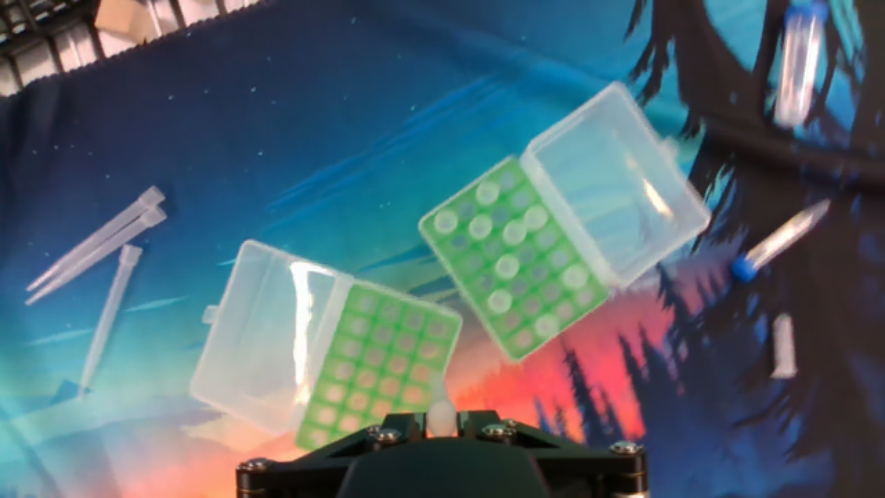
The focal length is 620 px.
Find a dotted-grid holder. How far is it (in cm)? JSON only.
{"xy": [530, 288], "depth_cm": 45.1}
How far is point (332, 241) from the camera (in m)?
0.58
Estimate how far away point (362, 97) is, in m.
0.58
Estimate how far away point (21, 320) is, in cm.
57.8
